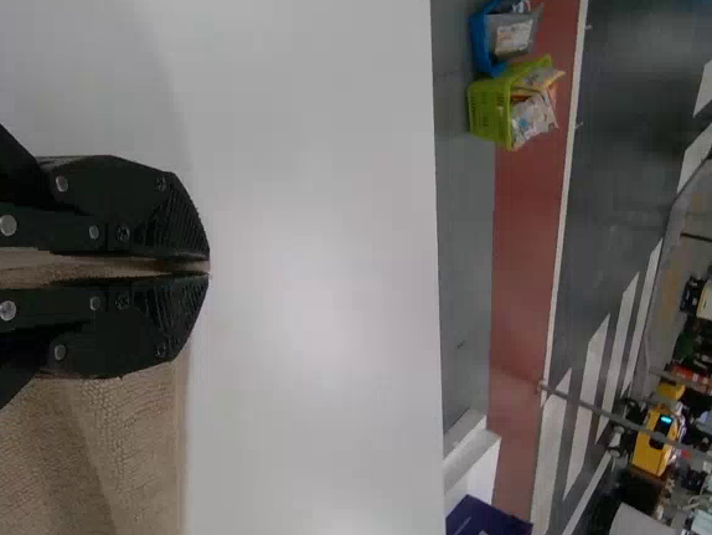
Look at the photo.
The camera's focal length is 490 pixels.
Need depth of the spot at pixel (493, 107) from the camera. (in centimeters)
That's 174.9 cm.

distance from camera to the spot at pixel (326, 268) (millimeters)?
Roughly 314 mm from the viewpoint.

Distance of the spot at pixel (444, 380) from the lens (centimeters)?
About 232.1 cm.

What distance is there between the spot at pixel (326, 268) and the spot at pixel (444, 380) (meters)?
About 2.124 m, straight-line.

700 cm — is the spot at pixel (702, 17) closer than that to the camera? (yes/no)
yes

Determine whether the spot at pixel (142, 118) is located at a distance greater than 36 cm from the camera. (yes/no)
no

